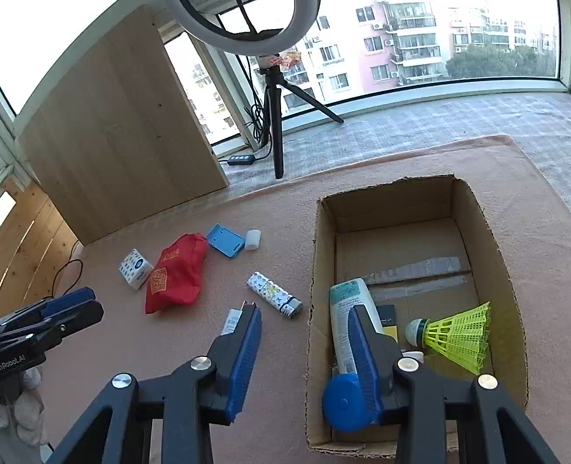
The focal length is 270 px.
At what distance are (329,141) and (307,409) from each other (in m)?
0.46

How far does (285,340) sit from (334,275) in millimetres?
92

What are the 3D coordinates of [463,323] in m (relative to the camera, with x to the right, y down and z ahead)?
(0.140, 0.072, 0.172)

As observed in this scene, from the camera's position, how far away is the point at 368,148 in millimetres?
448

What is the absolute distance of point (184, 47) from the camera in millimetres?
443

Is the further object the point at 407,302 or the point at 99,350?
the point at 99,350

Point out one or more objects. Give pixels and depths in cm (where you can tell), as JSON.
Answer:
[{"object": "cardboard box", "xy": [480, 248], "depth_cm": 21.8}, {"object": "charger", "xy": [231, 319]}]

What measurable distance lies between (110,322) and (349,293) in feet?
1.43

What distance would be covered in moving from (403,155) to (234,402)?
424 millimetres

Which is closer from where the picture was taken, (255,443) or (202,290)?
(255,443)

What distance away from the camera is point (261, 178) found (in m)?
0.50

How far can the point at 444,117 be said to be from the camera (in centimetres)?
43.7

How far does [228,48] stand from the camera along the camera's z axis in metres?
0.37

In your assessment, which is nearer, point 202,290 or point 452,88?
point 202,290

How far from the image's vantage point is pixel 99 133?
18.10 inches

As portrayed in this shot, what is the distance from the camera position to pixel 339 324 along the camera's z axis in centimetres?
23.8

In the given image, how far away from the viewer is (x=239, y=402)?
6.9cm

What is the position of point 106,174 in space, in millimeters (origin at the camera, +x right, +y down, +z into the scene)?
(-417, -137, 522)
